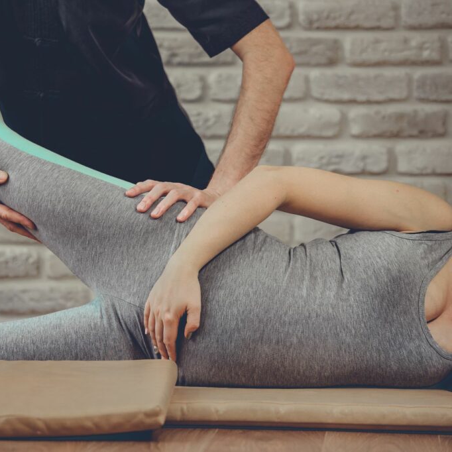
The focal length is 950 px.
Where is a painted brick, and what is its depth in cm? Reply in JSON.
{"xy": [342, 158], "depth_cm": 201.2}
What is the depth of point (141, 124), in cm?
167.1
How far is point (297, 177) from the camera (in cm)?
127.0
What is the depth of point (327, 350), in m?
1.218
